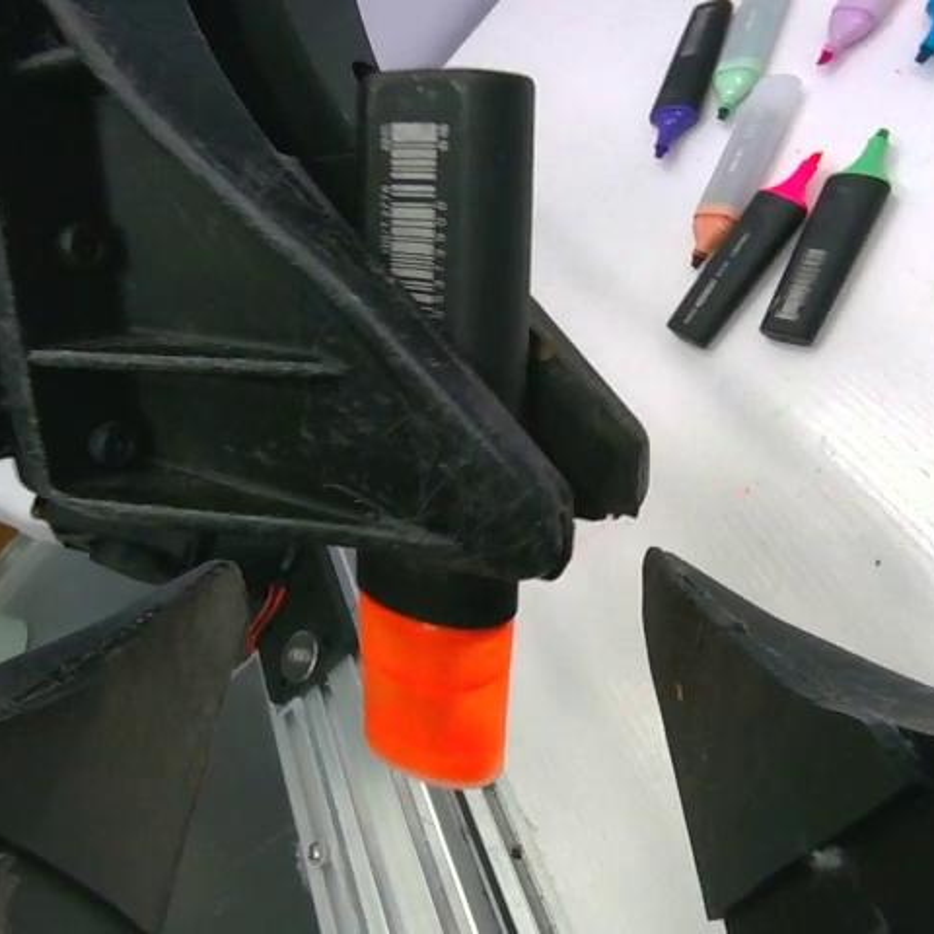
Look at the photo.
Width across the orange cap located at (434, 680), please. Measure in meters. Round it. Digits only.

0.02

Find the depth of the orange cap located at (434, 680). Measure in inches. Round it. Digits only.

4

